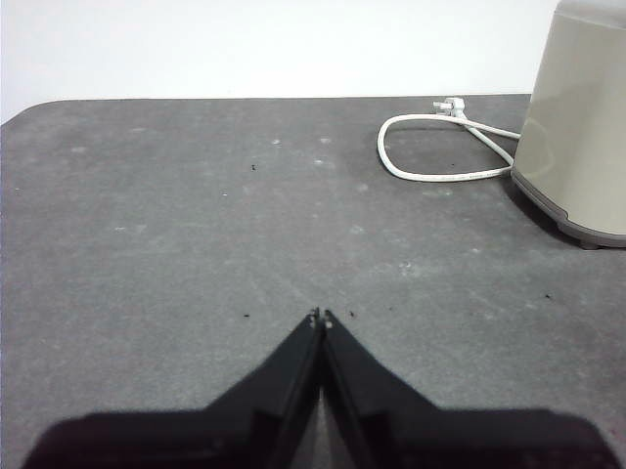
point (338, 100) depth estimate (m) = 0.738
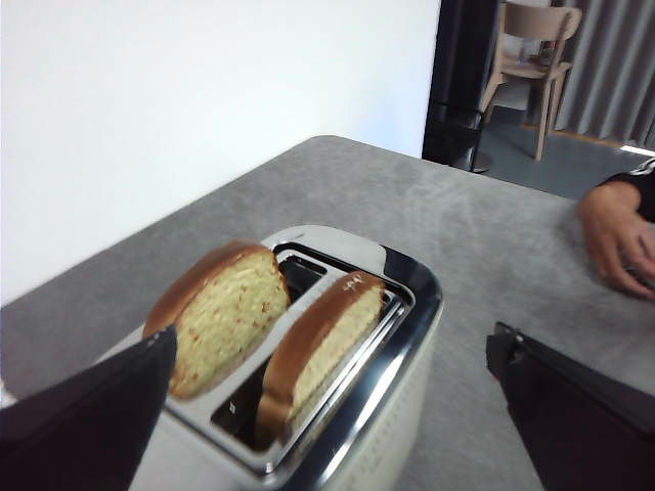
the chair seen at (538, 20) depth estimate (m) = 2.647
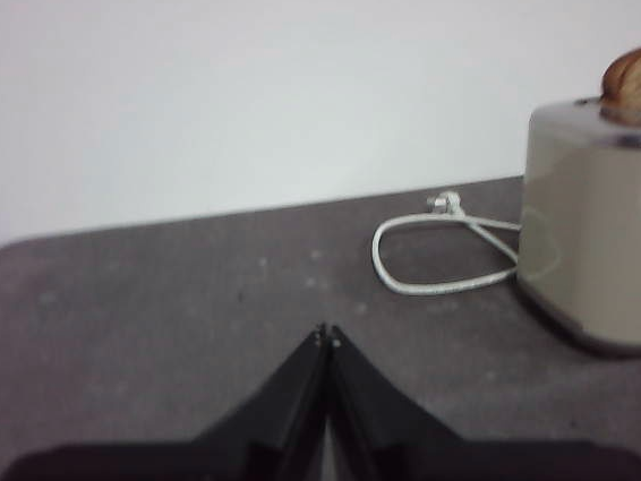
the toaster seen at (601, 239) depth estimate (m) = 0.365
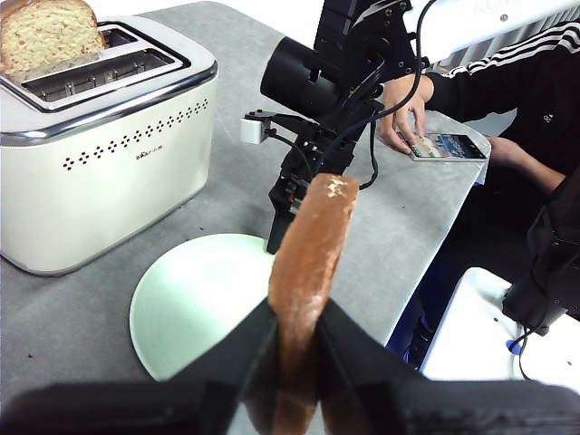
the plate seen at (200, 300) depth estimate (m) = 0.432
